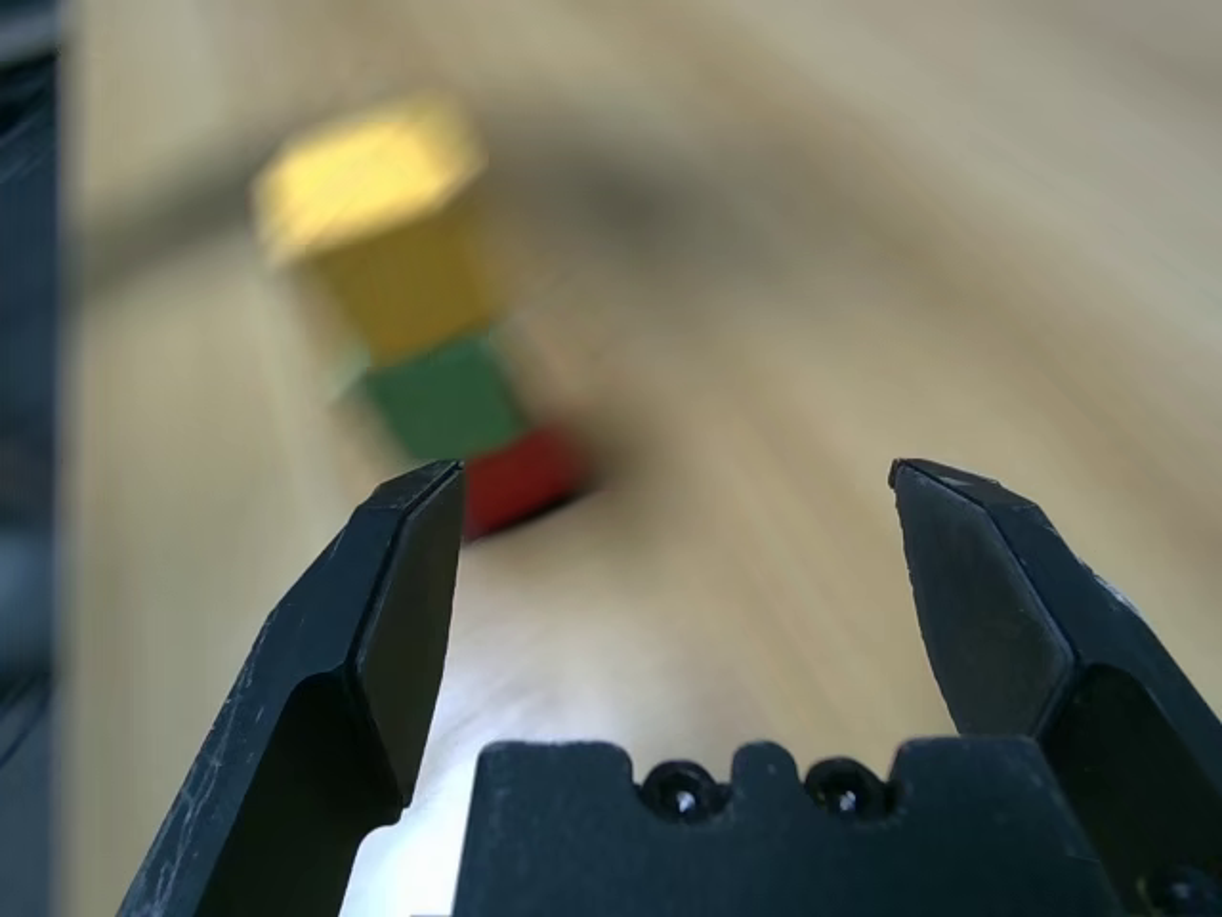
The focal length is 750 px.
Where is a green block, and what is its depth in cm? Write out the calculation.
Position in the image: (447, 402)
Opposite edges: (388, 426), (508, 382)
Span in the image = sqrt((508 - 388)^2 + (426 - 382)^2) = 128 px
Physical span ≈ 3.4 cm
Depth = focal length * physical span / span in the image = 750 * 3.4 / 128 = 19.9 cm
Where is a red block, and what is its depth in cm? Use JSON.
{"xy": [520, 478], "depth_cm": 22.8}
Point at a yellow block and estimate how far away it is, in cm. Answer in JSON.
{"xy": [367, 205], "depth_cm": 15.7}
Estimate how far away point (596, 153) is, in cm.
35.8
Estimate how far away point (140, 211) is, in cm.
37.5
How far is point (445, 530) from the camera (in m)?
0.118
